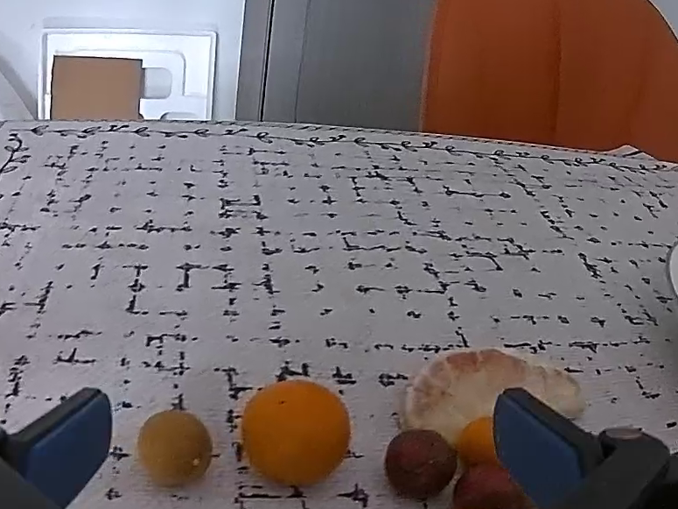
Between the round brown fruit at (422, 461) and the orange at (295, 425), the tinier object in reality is the round brown fruit.
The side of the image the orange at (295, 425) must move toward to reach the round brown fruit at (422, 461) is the right.
